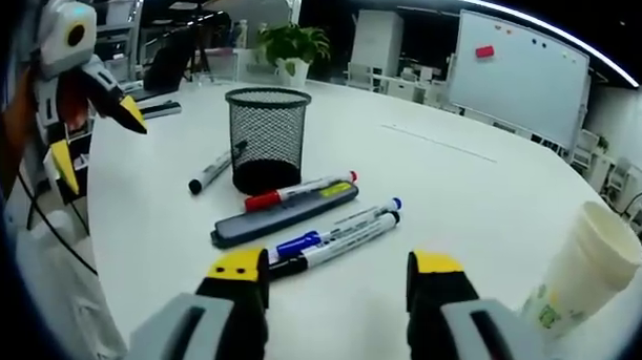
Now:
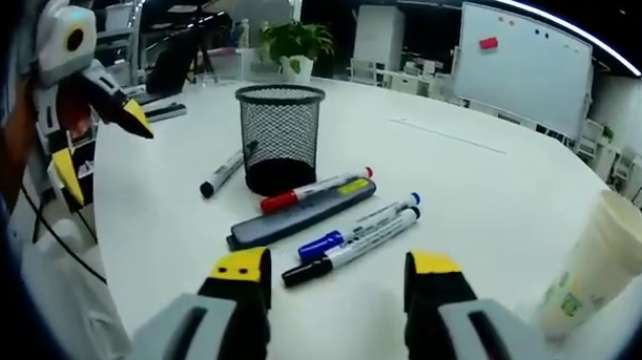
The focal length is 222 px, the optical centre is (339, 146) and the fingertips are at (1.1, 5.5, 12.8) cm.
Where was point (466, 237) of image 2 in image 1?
[446, 243]
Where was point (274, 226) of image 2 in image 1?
[257, 223]
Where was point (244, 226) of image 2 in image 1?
[227, 222]
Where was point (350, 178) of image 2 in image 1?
[333, 182]
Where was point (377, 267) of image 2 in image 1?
[355, 267]
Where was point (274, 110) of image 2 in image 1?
[261, 113]
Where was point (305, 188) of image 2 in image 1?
[288, 189]
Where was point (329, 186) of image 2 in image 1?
[311, 188]
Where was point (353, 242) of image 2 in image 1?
[330, 243]
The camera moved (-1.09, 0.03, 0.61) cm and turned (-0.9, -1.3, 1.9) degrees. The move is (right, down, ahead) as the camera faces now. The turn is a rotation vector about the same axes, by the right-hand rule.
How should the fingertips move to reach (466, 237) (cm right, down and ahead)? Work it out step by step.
Same point in image 1: (446, 243)
Lens distortion: too large to triangulate
Depth by eye ≈ 17.1 cm
Right of the camera ≈ 11.9 cm
Down from the camera ≈ 8.6 cm
Offset = (right, down, depth) − fingertips = (11.9, 8.6, 17.1) − (1.1, 5.5, 12.8) = (10.8, 3.1, 4.3) cm
Would closing now pinch that exact spot? no
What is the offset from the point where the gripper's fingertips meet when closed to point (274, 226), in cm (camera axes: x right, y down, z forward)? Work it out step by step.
Same point in image 1: (257, 223)
Lens distortion: small
With the camera's turn undone = (257, 223) rotated by (0.9, 1.3, -1.9) degrees = (266, 221)
Parallax in x = 266 − 274 = -8 px, too small to triangulate
Depth by eye ≈ 15.7 cm
Right of the camera ≈ -4.9 cm
Down from the camera ≈ 6.1 cm
Offset = (right, down, depth) − fingertips = (-4.9, 6.1, 15.7) − (1.1, 5.5, 12.8) = (-6.0, 0.6, 2.9) cm
Would closing now pinch that exact spot? no
